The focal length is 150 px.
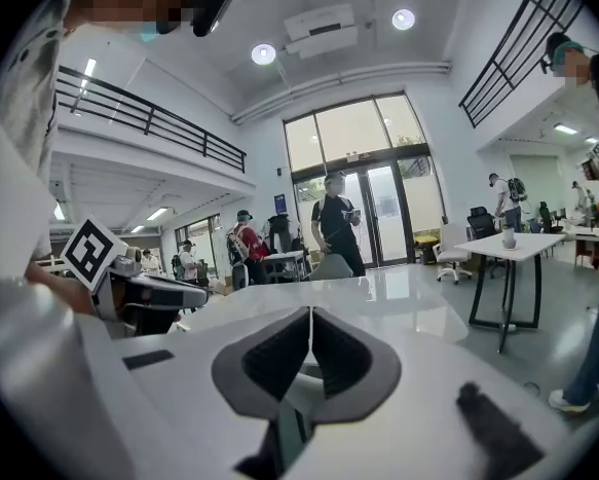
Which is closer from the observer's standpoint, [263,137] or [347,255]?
[347,255]

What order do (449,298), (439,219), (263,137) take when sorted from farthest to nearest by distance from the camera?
(263,137) → (439,219) → (449,298)

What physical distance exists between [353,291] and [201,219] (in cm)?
597.8

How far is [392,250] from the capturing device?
3.329m

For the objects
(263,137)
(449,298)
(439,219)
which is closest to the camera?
(449,298)

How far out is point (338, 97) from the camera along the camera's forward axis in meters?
3.243

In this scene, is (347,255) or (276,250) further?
(276,250)

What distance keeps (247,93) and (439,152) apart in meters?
5.718

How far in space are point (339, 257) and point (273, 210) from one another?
2.737 metres

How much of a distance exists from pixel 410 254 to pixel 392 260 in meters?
0.447

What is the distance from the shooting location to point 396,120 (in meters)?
2.949

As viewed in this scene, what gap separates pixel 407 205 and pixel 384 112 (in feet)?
8.597

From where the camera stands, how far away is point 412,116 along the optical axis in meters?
2.764

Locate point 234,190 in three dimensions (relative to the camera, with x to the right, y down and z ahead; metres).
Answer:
(-1.629, -1.216, 3.631)

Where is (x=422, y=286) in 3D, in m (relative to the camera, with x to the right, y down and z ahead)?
(0.578, 0.227, 0.595)

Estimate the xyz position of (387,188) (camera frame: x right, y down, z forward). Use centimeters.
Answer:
(210.8, -122.5, 325.0)

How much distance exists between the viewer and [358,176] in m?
3.464

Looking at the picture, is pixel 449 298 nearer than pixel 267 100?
Yes

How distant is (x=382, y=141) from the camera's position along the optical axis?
314.0 cm

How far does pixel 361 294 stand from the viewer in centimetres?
70.5

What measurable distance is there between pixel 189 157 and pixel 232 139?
1917mm

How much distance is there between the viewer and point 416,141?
282.0cm

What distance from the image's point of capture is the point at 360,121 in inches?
129.76
